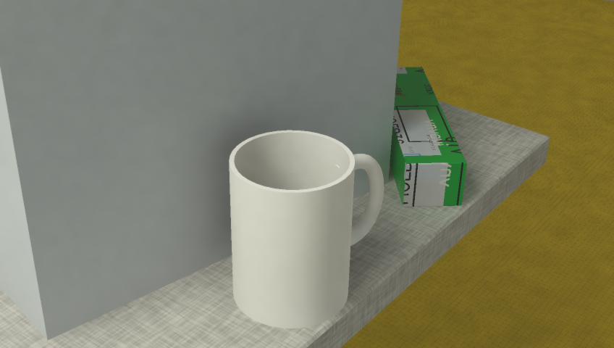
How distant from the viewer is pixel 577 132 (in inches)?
89.60

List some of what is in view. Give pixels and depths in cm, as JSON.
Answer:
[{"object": "mug", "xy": [295, 225], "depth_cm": 51.7}]

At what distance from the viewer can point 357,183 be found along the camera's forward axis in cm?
68.7

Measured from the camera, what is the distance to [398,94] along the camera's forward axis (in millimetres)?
767

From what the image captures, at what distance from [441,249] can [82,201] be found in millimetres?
283

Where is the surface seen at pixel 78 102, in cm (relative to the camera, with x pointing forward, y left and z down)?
(49.0, 12.8, -4.0)

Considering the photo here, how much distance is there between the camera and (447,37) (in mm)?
2831

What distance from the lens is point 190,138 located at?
0.554 meters

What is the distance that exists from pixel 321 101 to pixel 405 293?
3.658 feet

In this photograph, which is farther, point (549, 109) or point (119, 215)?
point (549, 109)

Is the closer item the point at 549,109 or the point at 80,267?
the point at 80,267

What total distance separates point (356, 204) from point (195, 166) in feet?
0.542

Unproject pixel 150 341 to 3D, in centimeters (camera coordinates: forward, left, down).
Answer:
(54.4, 9.7, 10.4)

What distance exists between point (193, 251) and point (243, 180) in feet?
0.335

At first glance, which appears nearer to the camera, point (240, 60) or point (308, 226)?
point (308, 226)

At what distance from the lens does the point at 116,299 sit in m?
0.568

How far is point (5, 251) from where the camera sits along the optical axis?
0.551 metres

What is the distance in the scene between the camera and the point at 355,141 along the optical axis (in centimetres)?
66.5
